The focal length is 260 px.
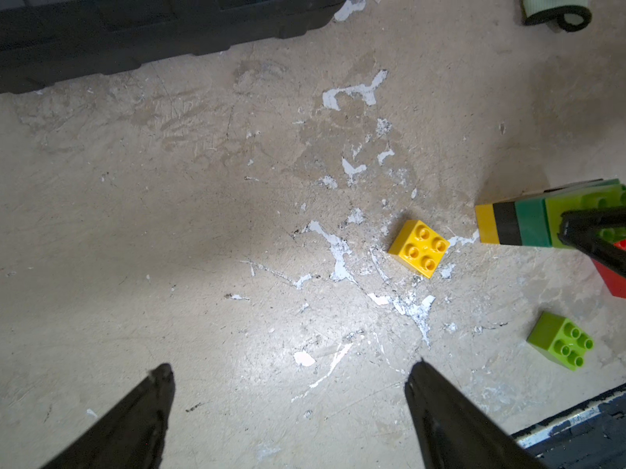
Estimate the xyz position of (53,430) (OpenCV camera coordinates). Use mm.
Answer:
(-193, 136, 185)

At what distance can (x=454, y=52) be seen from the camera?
23.5 cm

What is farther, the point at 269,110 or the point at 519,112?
the point at 519,112

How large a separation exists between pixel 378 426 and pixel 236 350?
5.34 inches

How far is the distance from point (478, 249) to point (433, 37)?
0.177 m

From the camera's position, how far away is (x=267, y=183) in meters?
0.209

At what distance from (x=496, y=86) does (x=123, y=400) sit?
322 millimetres

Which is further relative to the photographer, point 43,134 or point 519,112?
point 519,112

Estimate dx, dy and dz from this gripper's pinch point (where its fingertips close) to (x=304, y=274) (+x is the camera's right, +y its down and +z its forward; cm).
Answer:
(-0.2, -1.9, 12.0)

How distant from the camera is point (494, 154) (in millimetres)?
244

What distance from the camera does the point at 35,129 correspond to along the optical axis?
7.03 inches

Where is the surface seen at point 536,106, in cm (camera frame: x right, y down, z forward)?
(20.2, -10.9, 25.0)

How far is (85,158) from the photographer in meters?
0.185

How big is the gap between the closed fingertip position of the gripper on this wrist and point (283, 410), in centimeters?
14.8

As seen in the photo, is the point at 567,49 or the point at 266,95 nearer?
the point at 266,95

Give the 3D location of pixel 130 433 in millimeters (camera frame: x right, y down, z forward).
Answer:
(-50, 51, 69)

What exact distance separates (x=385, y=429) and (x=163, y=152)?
0.280 m

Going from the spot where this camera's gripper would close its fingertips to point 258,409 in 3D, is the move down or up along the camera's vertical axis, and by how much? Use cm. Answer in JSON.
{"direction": "down", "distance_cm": 8.2}

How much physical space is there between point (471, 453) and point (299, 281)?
15.6 centimetres

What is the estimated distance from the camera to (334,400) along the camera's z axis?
0.223 meters

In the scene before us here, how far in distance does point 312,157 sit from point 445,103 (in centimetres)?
12.6

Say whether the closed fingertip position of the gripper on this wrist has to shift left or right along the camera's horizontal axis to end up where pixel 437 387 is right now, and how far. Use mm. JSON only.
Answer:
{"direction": "right", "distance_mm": 44}

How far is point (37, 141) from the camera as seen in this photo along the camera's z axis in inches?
7.05

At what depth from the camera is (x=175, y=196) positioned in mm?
197

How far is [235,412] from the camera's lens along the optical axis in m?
0.209
